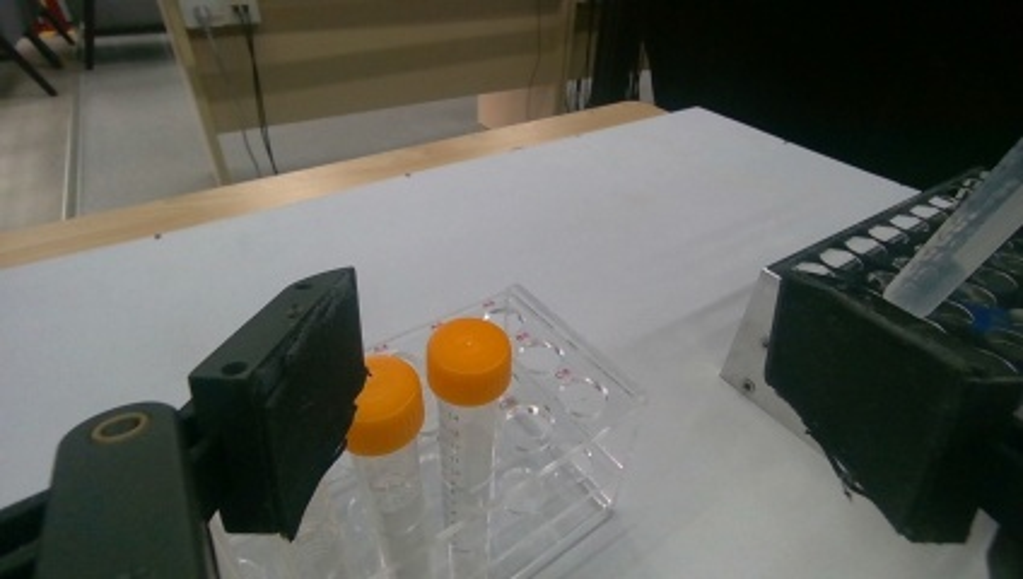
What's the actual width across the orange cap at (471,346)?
2.0 cm
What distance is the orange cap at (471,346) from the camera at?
12.7 cm
